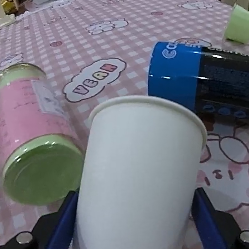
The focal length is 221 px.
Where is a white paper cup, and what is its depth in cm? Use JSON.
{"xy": [138, 192], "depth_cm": 9.1}
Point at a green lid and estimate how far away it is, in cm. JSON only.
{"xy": [42, 172], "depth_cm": 13.9}
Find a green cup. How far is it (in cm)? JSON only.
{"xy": [241, 23], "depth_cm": 26.3}
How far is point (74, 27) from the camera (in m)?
0.40
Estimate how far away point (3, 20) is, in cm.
53.5
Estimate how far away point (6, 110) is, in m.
0.15
